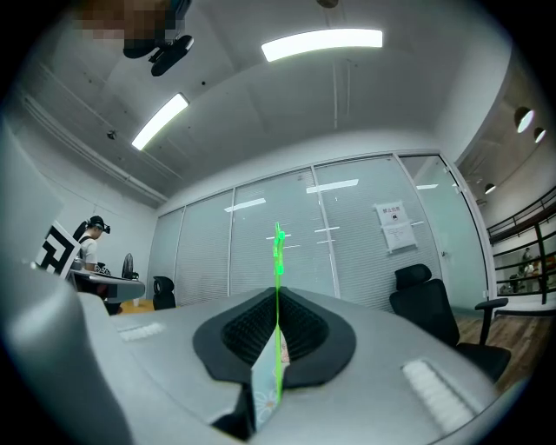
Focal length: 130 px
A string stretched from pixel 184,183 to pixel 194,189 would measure 506 mm.
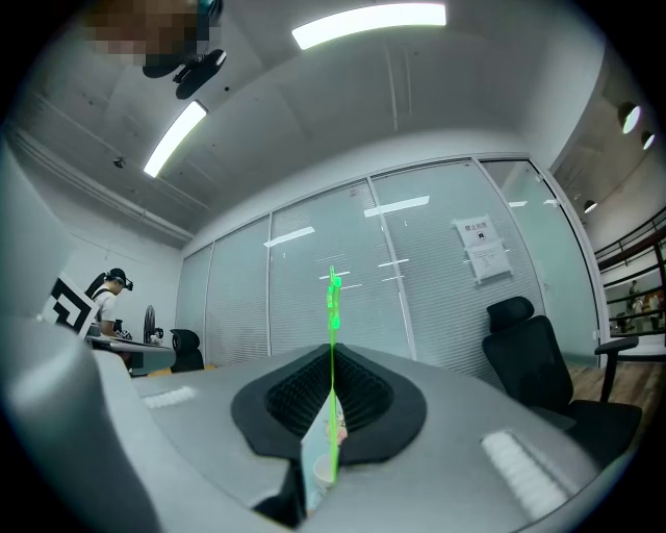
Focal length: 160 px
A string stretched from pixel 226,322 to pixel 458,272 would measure 2232 mm.
